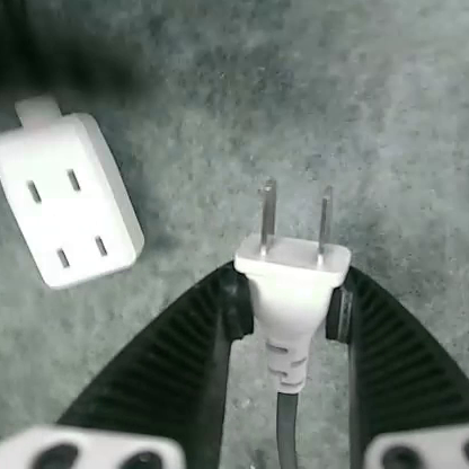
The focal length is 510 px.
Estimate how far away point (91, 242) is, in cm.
17.2
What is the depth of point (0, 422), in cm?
20.2
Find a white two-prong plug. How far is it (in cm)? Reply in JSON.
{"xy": [290, 266], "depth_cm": 11.7}
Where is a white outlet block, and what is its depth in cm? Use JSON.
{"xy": [62, 200], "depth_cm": 16.7}
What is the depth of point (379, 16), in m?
0.190
